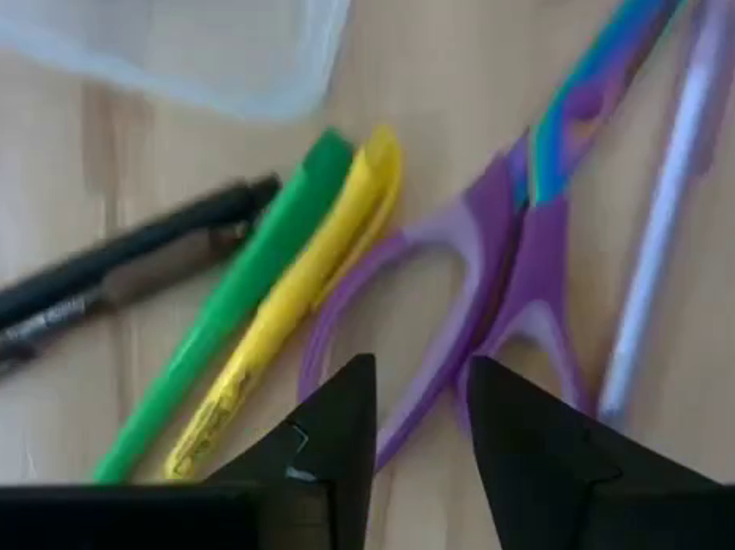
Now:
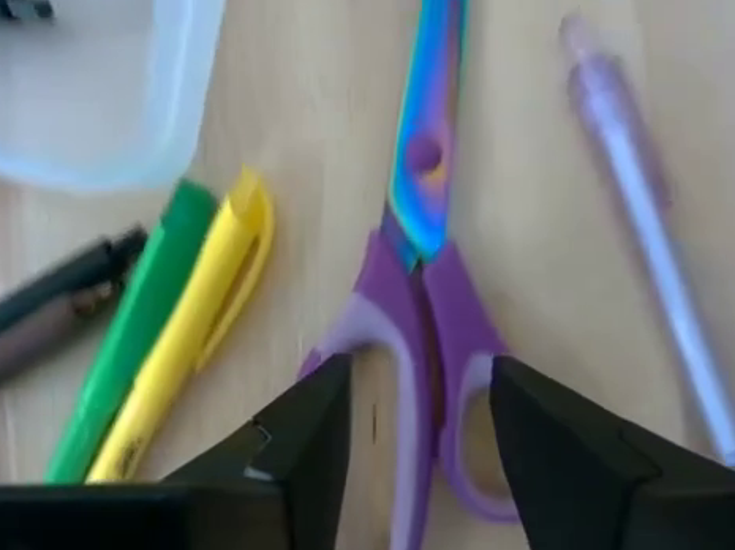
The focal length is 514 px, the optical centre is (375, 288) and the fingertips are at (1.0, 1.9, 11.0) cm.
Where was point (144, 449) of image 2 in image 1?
[259, 375]
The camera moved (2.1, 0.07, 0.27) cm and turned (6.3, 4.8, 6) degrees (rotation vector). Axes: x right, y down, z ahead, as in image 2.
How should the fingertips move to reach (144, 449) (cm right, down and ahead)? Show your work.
Same point in image 1: (259, 375)
Lens distortion: small
Corrected for the turn = (259, 375) rotated by (-6.3, -4.8, -6) degrees = (222, 452)
Disparity in x = 222 - 144 = 78 px
Pixels from centre = 222 - 375 = -153 px
Depth = (focal length * move right - pixels from centre * move ahead) / disparity = (514 * 2.1 - (-153) * 0.27) / 78 = (1079.4 - (-41.31)) / 78 = 1120.71 / 78 = 14.4 cm
Right of the camera = (x - centre x) * depth / focal length = (144 - 375) * 14.4 / 514 = -6.5 cm
Down from the camera = (y - centre y) * depth / focal length = (449 - 288) * 14.4 / 514 = 4.5 cm
Offset = (right, down, depth) - fingertips = (-6.5, 4.5, 14.4) - (1.0, 1.9, 11.0) = (-7.5, 2.6, 3.4) cm
Between the fingers? no
